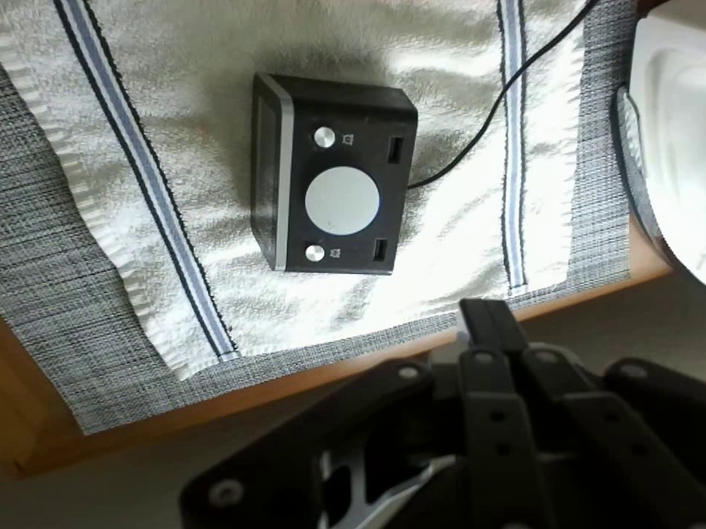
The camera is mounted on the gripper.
**Question:** Is the black box-shaped alarm clock at <327, 158> at less than 100mm from the camera? (Y/N)
**Answer:** N

**Question:** Is the point at <51, 287> at less than 230mm from the camera? (Y/N)
**Answer:** N

**Question:** Is the point at <68, 402> at less than 550mm from the camera? (Y/N)
**Answer:** Y

**Question:** Is the point at <0, 289> at less than 200mm from the camera? (Y/N)
**Answer:** N

**Question:** Is the point at <470, 308> at less than 70mm from the camera? (Y/N)
**Answer:** N

**Question:** Is the point at <545, 378> at less than 88mm from the camera? (Y/N)
**Answer:** N

**Question:** What's the as-the-crow-flies distance from the point at <131, 252> to the point at <470, 308>?
**Answer:** 268mm

**Question:** Quick sanity check: the point at <549, 81> more than 140mm out from the camera? (Y/N)
**Answer:** Y

